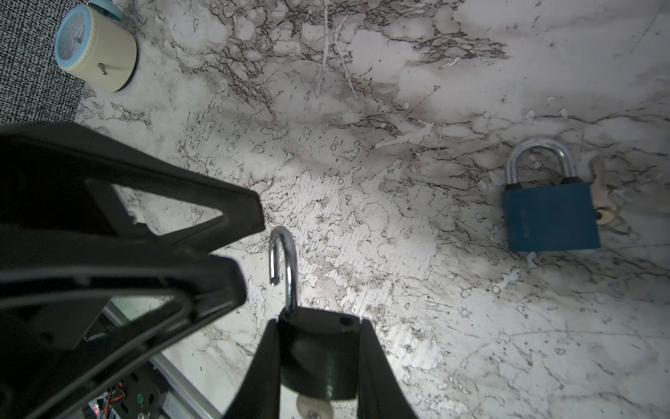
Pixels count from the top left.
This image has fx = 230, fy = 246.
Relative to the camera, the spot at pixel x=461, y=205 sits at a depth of 17.9 cm.
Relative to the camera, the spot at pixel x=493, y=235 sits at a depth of 17.0 cm.
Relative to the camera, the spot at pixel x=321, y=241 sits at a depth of 21.7 cm.
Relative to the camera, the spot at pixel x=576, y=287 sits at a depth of 15.3 cm.
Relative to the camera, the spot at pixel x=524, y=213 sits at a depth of 15.2 cm.
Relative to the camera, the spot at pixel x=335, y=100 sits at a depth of 22.1 cm.
